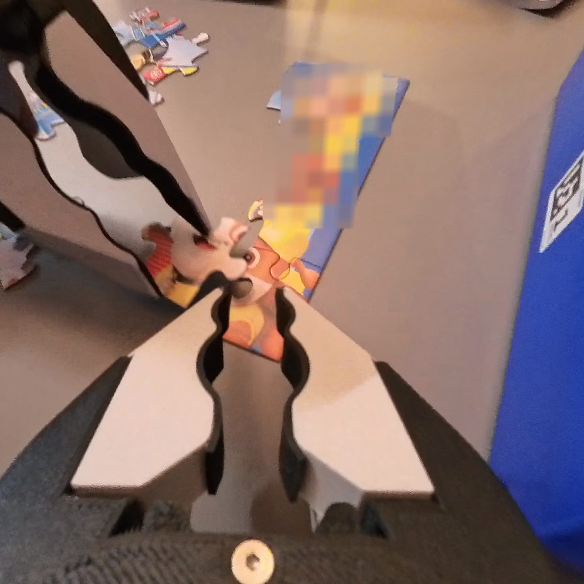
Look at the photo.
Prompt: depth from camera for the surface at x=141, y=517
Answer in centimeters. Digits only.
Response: 5.8

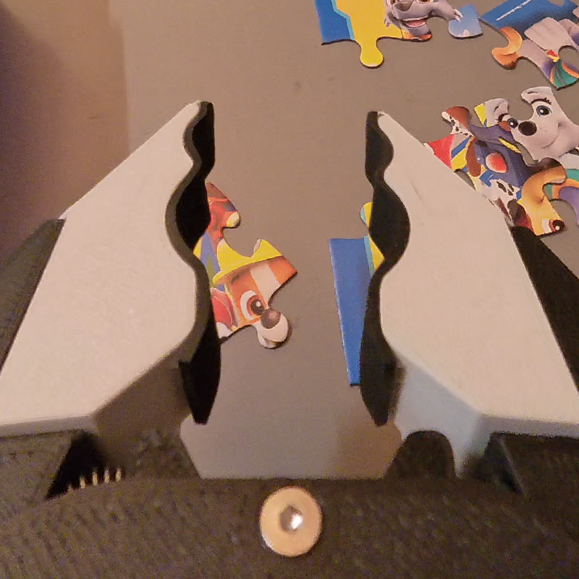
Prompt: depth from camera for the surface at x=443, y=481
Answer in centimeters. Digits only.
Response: 6.0

